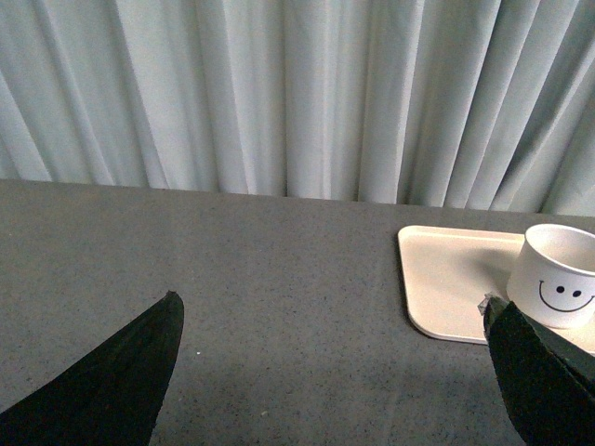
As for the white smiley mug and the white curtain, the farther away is the white curtain.
